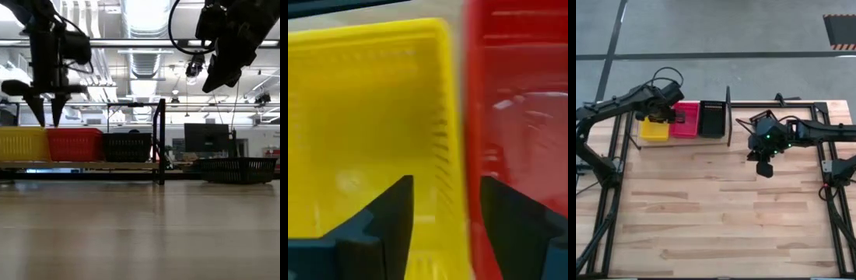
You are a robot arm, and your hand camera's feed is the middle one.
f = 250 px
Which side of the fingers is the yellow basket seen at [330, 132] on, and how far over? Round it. 4 in to the left
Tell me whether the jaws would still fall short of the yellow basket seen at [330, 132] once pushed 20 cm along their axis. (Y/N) N
